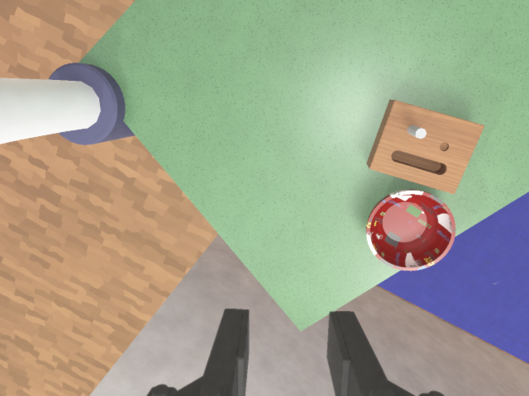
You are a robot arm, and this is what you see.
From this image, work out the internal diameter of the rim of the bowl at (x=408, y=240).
7.9cm

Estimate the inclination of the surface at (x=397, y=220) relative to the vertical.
90 degrees

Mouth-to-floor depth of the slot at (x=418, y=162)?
2.0cm

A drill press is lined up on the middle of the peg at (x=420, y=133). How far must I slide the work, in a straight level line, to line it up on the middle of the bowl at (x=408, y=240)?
10.2cm

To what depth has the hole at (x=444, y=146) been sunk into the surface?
0.4cm

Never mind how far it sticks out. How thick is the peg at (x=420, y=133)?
0.9cm

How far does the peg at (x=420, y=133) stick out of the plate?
3.7cm

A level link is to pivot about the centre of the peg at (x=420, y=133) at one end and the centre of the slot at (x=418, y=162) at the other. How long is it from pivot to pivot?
3.3cm

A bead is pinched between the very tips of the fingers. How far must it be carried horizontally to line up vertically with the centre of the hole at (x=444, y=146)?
13.4cm

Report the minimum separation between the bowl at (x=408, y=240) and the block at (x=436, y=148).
0.6cm

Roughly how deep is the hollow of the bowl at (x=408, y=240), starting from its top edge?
3.0cm

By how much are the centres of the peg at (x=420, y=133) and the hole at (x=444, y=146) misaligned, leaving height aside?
3.5cm

